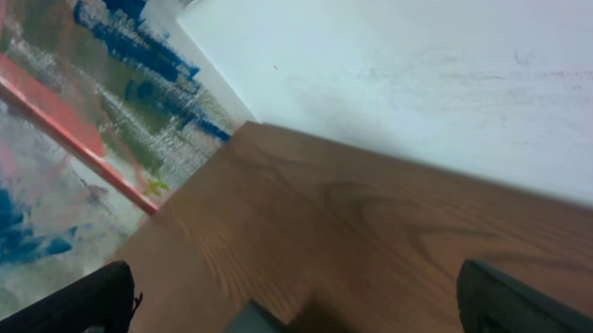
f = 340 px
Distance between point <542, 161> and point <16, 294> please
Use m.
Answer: ~1.163 m
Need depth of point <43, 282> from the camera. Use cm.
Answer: Somewhere near 87.9 cm.
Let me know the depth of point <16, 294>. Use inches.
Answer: Approximately 33.5 in.
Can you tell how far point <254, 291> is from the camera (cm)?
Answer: Approximately 53.2 cm.
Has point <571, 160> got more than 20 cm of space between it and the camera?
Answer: Yes
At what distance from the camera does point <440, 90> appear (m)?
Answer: That's 0.421 m.
